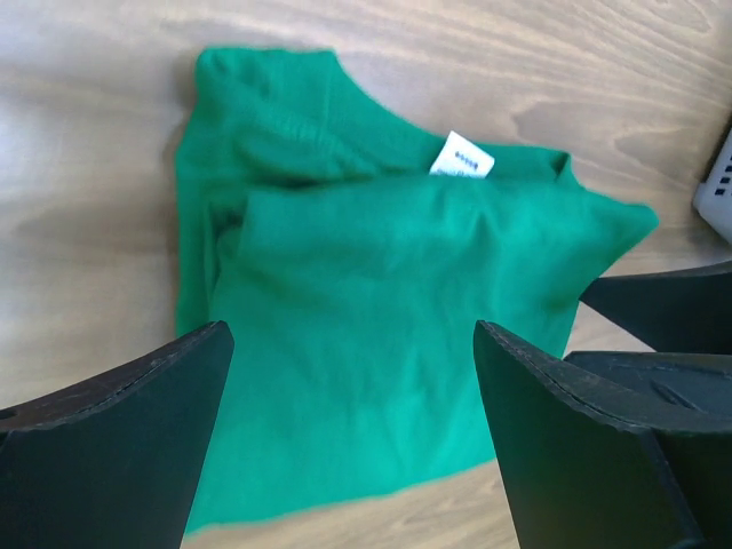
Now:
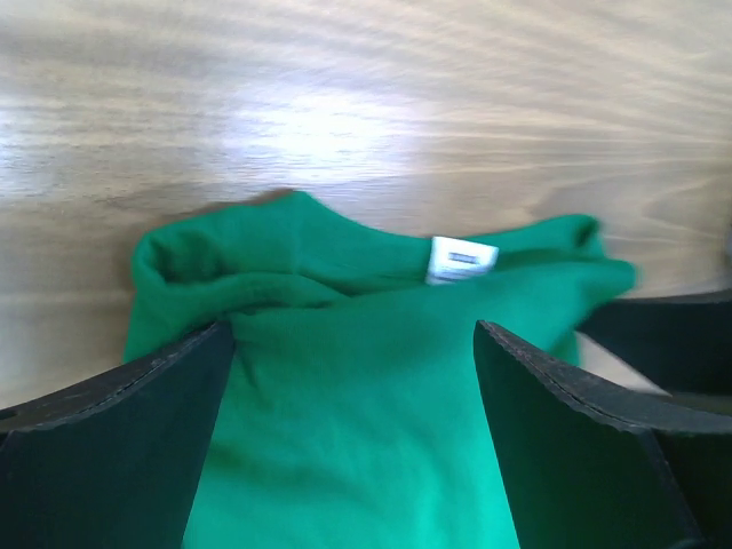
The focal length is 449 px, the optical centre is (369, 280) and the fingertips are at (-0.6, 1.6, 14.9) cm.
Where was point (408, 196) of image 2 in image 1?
[412, 79]
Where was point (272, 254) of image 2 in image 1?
[304, 113]
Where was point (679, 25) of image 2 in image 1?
out of view
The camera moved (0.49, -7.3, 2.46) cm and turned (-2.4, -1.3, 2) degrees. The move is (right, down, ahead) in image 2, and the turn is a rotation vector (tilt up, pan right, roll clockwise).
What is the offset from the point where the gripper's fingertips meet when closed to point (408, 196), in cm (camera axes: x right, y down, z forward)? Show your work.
Match in image 1: (412, 79)
Lens distortion: small
Without the rotation = (412, 79) rotated by (2.4, 1.3, -2) degrees = (416, 54)
Disparity in y = 54 - 196 = -142 px
Pixels from centre = 54 - 280 = -226 px
Depth = (focal length · move down - pixels from centre · move ahead) / disparity = (449 · (-7.3) - (-226) · 2.46) / (-142) = (-3277.7 - (-555.96)) / (-142) = -2721.74 / (-142) = 19.2 cm
Right of the camera = (x - centre x) · depth / focal length = (408 - 369) · 19.2 / 449 = 1.7 cm
Down from the camera = (y - centre y) · depth / focal length = (196 - 280) · 19.2 / 449 = -3.6 cm
Offset = (right, down, depth) - fingertips = (1.7, -3.6, 19.2) - (-0.6, 1.6, 14.9) = (2.3, -5.2, 4.3) cm
Between the fingers? no
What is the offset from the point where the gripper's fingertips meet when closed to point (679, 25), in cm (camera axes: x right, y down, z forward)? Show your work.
Match in image 1: out of view, so can't triangulate
Estimated depth ≈ 24.8 cm
Right of the camera ≈ 17.4 cm
Down from the camera ≈ -14.3 cm
Offset = (right, down, depth) - fingertips = (17.4, -14.3, 24.8) - (-0.6, 1.6, 14.9) = (18.0, -15.9, 9.9) cm
Between the fingers? no
